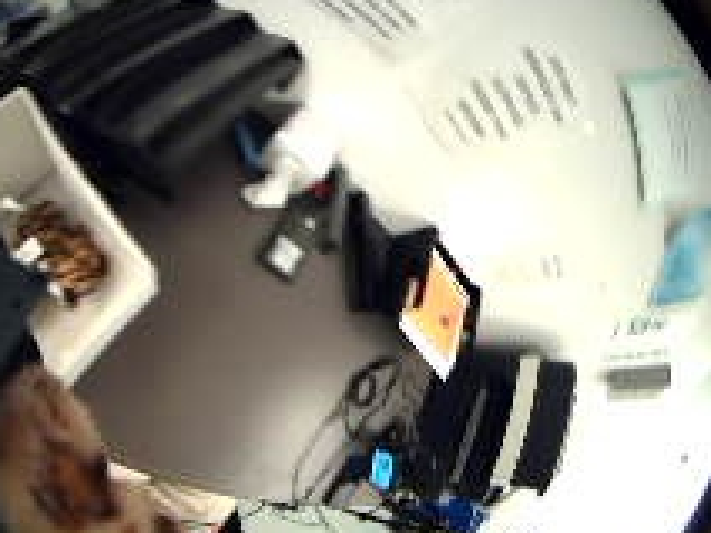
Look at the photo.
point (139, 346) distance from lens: 27.9 centimetres.
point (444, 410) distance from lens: 98.3 centimetres.
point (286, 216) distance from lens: 49.4 centimetres.
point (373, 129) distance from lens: 47.5 centimetres.
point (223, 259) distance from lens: 40.0 centimetres.
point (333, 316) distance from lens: 55.8 centimetres.
